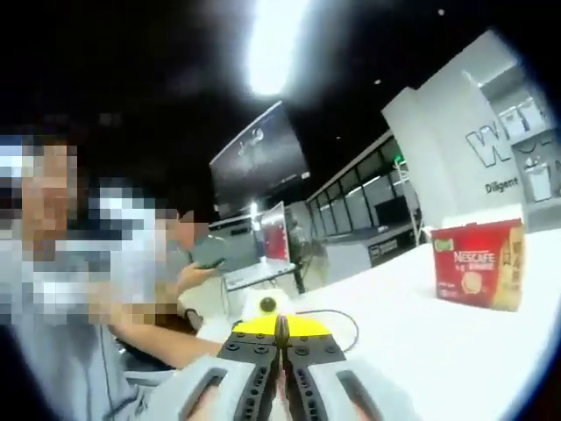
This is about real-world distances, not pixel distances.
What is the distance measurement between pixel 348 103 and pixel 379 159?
1825 mm

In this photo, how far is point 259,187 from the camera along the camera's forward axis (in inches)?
30.71

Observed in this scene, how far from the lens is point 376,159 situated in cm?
358.3

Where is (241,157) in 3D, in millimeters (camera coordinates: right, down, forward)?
(-187, -324, 826)

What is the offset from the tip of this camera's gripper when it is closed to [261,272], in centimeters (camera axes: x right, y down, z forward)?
(-9.1, 13.8, 62.2)

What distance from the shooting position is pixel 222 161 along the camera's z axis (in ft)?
3.069

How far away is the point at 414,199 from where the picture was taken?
1945 millimetres

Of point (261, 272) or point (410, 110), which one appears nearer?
point (261, 272)

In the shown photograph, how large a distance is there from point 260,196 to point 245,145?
0.864ft

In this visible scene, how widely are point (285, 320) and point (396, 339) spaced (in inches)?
11.95

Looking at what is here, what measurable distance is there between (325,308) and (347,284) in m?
0.208

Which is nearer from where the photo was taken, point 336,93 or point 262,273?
point 262,273

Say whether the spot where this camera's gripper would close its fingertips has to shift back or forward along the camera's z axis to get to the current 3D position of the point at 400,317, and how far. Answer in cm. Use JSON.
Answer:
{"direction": "forward", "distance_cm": 19.0}

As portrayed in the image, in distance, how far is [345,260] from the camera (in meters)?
2.334

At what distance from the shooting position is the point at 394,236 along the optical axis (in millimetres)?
2150

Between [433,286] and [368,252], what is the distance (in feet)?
5.926

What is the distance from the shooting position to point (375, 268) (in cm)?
75.2

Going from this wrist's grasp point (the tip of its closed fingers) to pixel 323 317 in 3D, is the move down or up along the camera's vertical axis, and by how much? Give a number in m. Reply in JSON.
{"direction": "down", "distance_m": 0.201}

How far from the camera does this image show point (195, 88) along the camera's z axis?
1.381 meters

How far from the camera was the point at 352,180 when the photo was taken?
14.864ft

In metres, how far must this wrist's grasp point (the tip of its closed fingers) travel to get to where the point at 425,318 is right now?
0.343

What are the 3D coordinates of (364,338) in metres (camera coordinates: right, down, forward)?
(0.169, 0.230, 0.298)

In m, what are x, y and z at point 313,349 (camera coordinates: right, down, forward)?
(0.014, 0.053, 0.066)

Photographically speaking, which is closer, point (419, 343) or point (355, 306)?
point (419, 343)

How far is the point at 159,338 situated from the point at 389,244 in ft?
8.185

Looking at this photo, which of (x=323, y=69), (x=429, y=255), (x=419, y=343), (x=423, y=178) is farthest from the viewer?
(x=423, y=178)

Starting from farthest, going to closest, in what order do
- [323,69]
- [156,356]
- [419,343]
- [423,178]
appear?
[423,178]
[323,69]
[156,356]
[419,343]
